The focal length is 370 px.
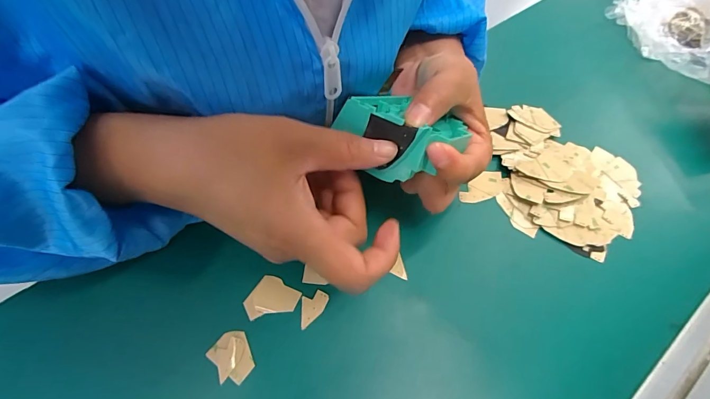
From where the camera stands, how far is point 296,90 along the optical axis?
0.206 m

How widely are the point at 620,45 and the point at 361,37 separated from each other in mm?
366

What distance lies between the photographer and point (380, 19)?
0.693 ft

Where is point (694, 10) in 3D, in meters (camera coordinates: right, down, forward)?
(0.374, -0.208, 0.411)

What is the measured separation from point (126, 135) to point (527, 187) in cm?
27.9

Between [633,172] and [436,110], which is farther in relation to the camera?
[633,172]

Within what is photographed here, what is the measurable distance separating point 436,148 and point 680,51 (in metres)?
0.396

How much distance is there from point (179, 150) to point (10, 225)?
3.52 inches

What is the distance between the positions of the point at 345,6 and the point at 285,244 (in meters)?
0.120

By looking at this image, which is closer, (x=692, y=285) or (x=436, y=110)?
(x=436, y=110)

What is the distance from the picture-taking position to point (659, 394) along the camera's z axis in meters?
0.243

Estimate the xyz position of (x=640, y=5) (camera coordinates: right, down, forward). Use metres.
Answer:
(0.332, -0.225, 0.434)

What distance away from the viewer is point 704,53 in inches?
15.59

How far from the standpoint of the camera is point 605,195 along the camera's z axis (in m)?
0.309

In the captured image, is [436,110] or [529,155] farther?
[529,155]

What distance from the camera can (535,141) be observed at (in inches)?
12.82

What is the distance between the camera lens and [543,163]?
310mm

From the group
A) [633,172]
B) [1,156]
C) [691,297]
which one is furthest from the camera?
[633,172]

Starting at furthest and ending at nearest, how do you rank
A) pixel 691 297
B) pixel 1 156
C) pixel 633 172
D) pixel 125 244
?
pixel 633 172 > pixel 691 297 > pixel 125 244 > pixel 1 156

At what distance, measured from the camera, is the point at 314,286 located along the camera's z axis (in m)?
0.263

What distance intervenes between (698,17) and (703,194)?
23.0cm

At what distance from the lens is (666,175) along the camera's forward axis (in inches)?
12.77

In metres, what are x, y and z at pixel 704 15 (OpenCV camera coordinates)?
(0.382, -0.202, 0.409)
